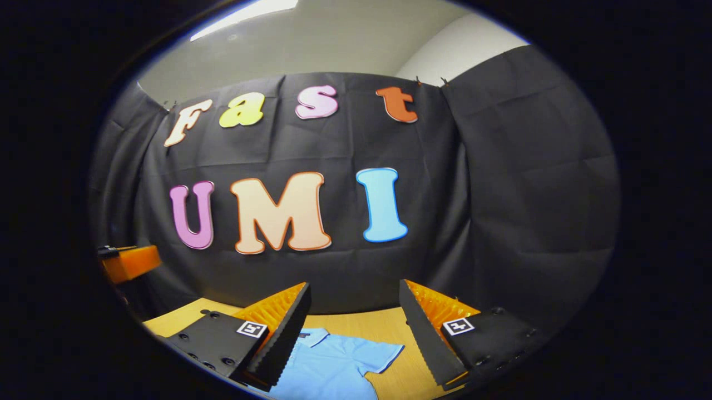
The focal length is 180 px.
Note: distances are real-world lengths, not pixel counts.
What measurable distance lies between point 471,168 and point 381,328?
2.995 feet

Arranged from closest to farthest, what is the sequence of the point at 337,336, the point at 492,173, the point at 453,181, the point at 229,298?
1. the point at 337,336
2. the point at 229,298
3. the point at 492,173
4. the point at 453,181

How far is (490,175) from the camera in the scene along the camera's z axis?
65.2cm

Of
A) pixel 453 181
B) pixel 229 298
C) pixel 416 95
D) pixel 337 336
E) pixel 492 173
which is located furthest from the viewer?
pixel 416 95

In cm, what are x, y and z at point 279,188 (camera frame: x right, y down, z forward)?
(-27.4, -6.6, 58.9)

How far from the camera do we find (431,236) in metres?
0.685

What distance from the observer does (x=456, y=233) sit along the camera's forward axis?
725mm

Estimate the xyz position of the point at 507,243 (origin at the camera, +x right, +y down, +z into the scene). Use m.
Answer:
(0.640, 0.187, 0.538)

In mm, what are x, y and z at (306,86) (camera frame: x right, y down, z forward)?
(-266, -714, 722)

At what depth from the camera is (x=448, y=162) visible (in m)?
0.776

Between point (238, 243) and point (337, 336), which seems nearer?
point (337, 336)

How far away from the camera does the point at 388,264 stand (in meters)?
0.621

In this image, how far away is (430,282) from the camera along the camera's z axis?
2.238 feet

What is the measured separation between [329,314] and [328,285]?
0.526 ft

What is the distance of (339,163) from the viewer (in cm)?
66.2

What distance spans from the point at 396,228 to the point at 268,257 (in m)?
0.477

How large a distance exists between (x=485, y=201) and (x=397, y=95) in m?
0.815

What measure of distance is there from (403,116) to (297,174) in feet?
2.052

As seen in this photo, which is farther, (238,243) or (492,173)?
(492,173)

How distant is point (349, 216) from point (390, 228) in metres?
0.161

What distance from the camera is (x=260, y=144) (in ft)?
1.984

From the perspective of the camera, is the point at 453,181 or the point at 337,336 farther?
the point at 453,181

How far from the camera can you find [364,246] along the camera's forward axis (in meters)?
0.608
